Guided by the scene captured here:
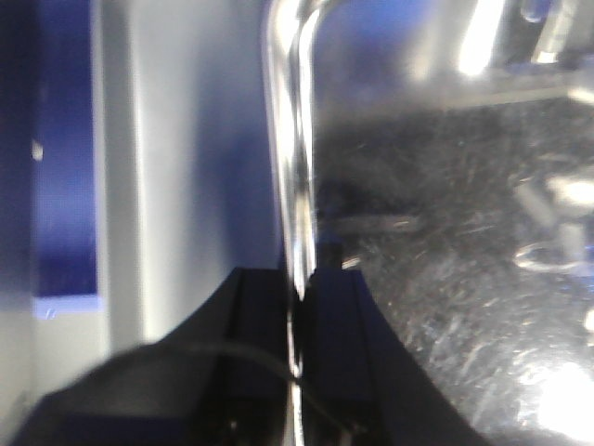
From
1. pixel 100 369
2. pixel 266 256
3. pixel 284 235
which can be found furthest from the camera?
pixel 266 256

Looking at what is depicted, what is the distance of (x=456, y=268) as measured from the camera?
0.16m

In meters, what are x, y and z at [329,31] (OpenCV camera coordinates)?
(0.015, -0.058, 0.156)

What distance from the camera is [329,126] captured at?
159 millimetres

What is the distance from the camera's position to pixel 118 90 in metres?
0.17

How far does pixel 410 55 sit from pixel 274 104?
0.05 metres

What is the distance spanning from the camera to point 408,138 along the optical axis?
0.527 feet

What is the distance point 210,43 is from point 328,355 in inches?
5.61

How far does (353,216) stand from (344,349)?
86mm

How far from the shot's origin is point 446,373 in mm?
162

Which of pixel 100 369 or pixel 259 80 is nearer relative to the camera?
pixel 100 369

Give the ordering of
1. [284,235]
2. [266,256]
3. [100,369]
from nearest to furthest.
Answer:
[100,369] → [284,235] → [266,256]

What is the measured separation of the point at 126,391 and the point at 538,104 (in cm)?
15.6

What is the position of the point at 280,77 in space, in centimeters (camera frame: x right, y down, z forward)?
(-0.1, -4.4, 16.1)

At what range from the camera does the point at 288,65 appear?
159 millimetres

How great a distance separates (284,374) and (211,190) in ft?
0.38

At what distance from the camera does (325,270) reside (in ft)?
0.36

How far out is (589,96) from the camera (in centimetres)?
15.7

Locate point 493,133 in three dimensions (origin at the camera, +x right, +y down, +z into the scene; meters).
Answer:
(0.072, -0.024, 0.159)

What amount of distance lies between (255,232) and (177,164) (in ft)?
0.14

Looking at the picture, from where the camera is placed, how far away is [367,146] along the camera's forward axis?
0.16 m

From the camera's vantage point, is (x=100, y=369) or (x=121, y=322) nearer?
(x=100, y=369)
